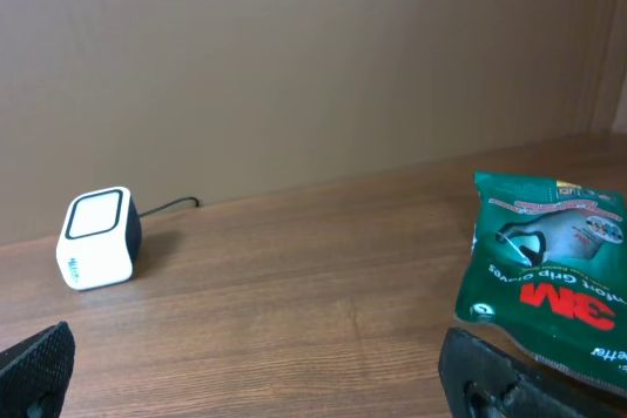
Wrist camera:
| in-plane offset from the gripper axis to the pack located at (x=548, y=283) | right: 22.7 cm; down: 10.7 cm |
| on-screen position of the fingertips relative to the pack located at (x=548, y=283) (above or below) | below |
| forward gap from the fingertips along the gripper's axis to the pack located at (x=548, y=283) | 17.3 cm |
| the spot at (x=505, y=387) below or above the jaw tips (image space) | below |
